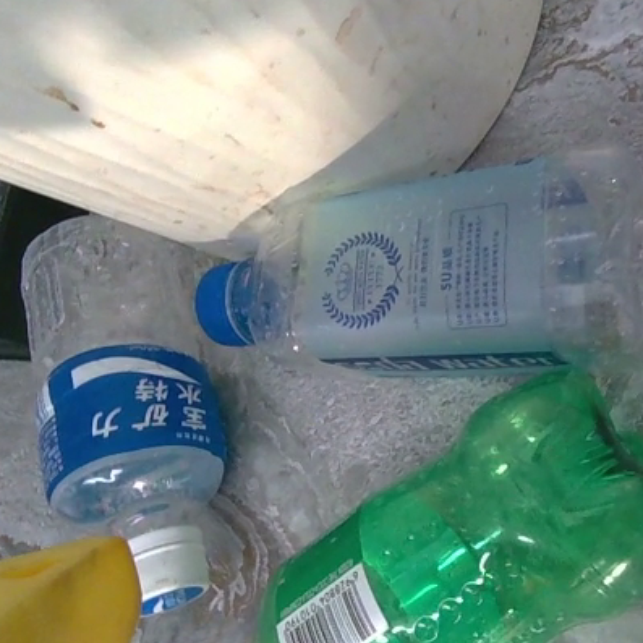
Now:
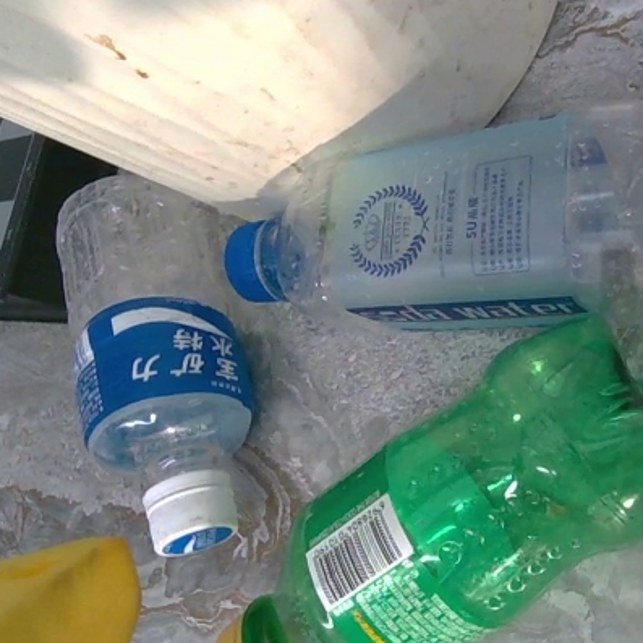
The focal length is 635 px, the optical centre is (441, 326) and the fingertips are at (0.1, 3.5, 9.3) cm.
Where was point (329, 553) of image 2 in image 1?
[300, 626]
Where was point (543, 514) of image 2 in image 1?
[523, 589]
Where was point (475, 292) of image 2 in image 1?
[451, 345]
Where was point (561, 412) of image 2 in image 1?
[542, 476]
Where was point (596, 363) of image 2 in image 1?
[578, 423]
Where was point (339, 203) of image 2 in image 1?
[310, 249]
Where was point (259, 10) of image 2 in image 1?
[220, 58]
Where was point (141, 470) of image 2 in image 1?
[108, 527]
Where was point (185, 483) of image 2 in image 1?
[152, 542]
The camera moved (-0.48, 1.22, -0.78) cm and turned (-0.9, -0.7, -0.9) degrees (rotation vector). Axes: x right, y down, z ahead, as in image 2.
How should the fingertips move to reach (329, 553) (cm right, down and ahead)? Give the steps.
Same point in image 1: (300, 626)
Lens distortion: small
With the camera's turn undone = (300, 626) rotated by (0.9, 0.7, 0.9) degrees = (305, 611)
Disparity in y = 611 - 553 = 58 px
Pixels from centre = 611 - 326 = 285 px
Depth = (focal length · move down - pixels from centre · move ahead) / disparity = (635 · 1.22 - 285 · (-0.78)) / 58 = (774.7 - (-222.3)) / 58 = 997 / 58 = 17.2 cm
Right of the camera = (x - centre x) · depth / focal length = (329 - 441) · 17.2 / 635 = -3.0 cm
Down from the camera = (y - centre y) · depth / focal length = (553 - 326) · 17.2 / 635 = 6.1 cm
From the fingertips = (right, down, depth) - fingertips = (-3.0, 6.1, 17.2) - (0.1, 3.5, 9.3) = (-3.1, 2.6, 7.9) cm
Between the fingers? no
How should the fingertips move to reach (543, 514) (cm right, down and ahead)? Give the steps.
Same point in image 1: (523, 589)
Lens distortion: small
With the camera's turn undone = (523, 589) rotated by (0.9, 0.7, 0.9) degrees = (526, 579)
Disparity in y = 579 - 514 = 65 px
Pixels from centre = 579 - 326 = 253 px
Depth = (focal length · move down - pixels from centre · move ahead) / disparity = (635 · 1.22 - 253 · (-0.78)) / 65 = (774.7 - (-197.34)) / 65 = 972.04 / 65 = 15.0 cm
Right of the camera = (x - centre x) · depth / focal length = (543 - 441) · 15.0 / 635 = 2.4 cm
Down from the camera = (y - centre y) · depth / focal length = (514 - 326) · 15.0 / 635 = 4.4 cm
From the fingertips = (right, down, depth) - fingertips = (2.4, 4.4, 15.0) - (0.1, 3.5, 9.3) = (2.3, 0.9, 5.7) cm
Between the fingers? no
